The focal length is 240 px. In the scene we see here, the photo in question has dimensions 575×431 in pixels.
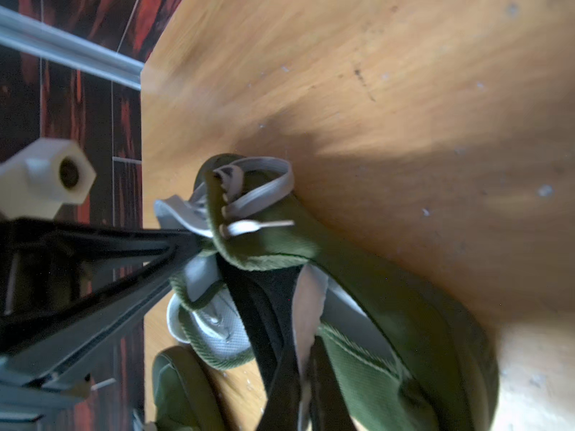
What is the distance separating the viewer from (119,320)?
0.418 feet

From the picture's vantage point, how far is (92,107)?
54.6 centimetres

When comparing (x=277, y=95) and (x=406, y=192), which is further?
(x=277, y=95)

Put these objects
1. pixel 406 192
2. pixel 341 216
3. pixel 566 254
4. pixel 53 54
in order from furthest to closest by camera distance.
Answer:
pixel 53 54
pixel 341 216
pixel 406 192
pixel 566 254

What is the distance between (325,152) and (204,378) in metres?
0.289

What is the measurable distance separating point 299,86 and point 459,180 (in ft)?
0.443

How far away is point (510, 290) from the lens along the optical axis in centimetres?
10.3

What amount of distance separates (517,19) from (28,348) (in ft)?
0.802

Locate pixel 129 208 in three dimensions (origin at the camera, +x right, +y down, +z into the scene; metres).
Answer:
(-0.374, -0.016, 0.585)

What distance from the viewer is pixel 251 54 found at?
0.242 m

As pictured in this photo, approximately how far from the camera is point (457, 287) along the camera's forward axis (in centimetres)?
11.7

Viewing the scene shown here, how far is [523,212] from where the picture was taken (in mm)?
100

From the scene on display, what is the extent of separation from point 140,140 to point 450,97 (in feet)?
2.169

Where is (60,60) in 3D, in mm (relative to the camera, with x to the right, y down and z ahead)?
(-469, -300, 514)

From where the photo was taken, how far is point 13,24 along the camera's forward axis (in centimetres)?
46.3

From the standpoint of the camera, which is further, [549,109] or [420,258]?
[420,258]

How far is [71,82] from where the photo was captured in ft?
1.725

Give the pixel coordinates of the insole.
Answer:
(309, 305)
